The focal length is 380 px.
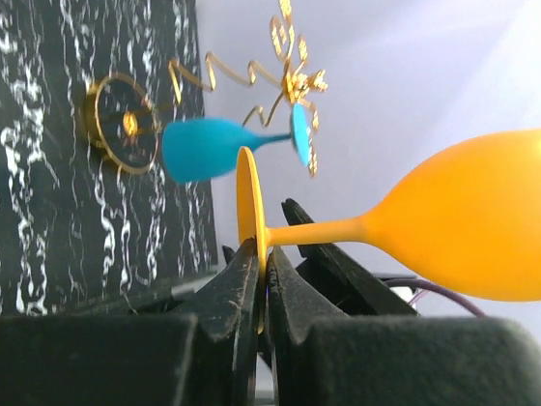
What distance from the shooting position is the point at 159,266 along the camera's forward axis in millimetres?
675

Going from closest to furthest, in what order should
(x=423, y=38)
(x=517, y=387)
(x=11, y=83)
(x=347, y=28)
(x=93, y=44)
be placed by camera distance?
1. (x=517, y=387)
2. (x=11, y=83)
3. (x=93, y=44)
4. (x=423, y=38)
5. (x=347, y=28)

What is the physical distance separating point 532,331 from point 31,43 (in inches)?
38.99

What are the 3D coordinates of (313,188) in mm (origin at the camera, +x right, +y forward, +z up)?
(100, 885, 35)

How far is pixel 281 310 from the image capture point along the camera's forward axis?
0.082m

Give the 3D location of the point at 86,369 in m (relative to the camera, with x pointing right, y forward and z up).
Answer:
(-0.015, 0.030, -0.014)

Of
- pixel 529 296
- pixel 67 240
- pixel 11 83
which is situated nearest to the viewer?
pixel 529 296

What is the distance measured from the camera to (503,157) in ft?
0.488

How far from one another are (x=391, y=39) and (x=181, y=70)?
18.94 inches

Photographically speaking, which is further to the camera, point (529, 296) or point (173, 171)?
point (173, 171)

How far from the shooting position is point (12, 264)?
405mm

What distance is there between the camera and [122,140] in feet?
1.921

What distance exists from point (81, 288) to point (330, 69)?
0.708 metres

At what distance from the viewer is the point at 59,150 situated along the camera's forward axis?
486mm

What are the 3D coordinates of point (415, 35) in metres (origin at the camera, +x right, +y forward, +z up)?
(0.325, 0.840, 0.374)

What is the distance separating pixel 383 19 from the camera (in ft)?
2.855

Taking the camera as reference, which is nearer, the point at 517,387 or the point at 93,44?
the point at 517,387

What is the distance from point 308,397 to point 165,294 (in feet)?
2.263

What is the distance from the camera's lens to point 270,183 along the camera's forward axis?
0.917 metres

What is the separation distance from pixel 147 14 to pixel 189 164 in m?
0.445

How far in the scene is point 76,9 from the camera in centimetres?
54.5

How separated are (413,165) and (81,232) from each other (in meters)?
0.657

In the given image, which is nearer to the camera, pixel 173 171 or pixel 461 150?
pixel 461 150
